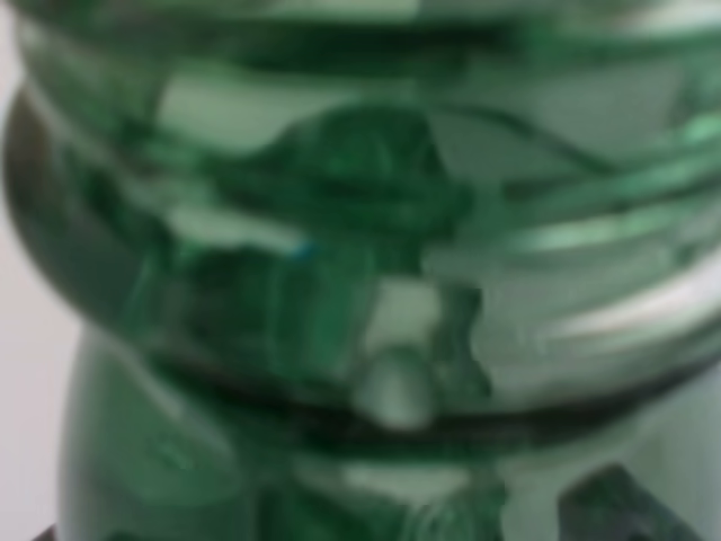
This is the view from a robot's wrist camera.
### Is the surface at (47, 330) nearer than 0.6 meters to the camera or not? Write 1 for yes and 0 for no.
1

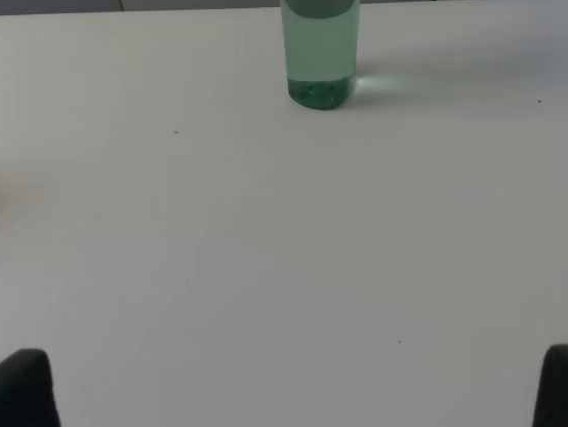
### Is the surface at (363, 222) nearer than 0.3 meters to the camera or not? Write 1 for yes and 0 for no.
0

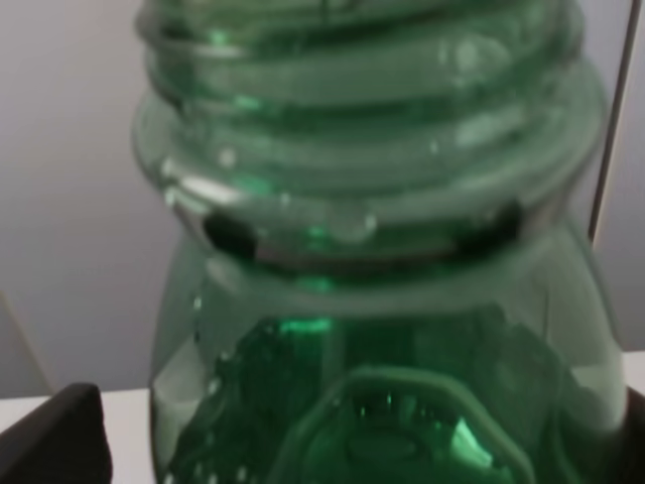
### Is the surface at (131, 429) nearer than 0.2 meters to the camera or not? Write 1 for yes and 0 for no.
0

